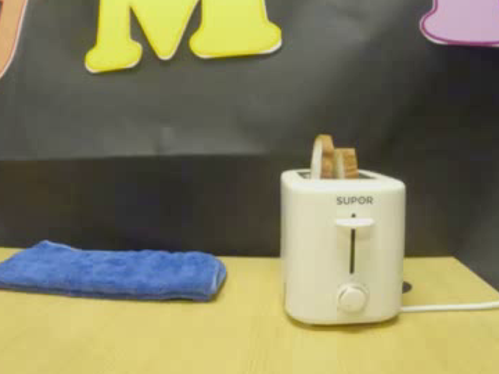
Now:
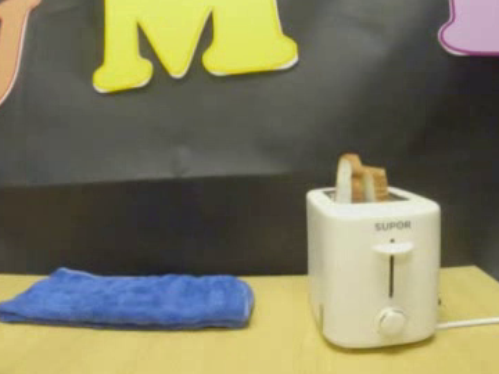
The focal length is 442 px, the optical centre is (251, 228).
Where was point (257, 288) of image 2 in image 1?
[230, 267]
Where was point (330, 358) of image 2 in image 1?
[290, 333]
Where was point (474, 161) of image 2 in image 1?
[454, 151]
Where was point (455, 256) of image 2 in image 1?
[431, 245]
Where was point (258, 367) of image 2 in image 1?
[219, 340]
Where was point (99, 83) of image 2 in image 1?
[90, 64]
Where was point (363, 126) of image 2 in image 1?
[343, 111]
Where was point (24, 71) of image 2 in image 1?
[21, 51]
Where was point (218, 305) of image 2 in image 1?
[187, 277]
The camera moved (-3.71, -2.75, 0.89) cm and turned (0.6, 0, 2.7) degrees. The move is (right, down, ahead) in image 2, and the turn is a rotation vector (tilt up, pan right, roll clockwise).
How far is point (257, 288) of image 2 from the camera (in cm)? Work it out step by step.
Same point in image 1: (230, 267)
Lens distortion: too large to triangulate
Depth by eye ~ 66.1 cm
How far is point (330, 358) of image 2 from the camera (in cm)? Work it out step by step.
Same point in image 1: (290, 333)
Lens distortion: too large to triangulate
Depth by eye ~ 43.0 cm
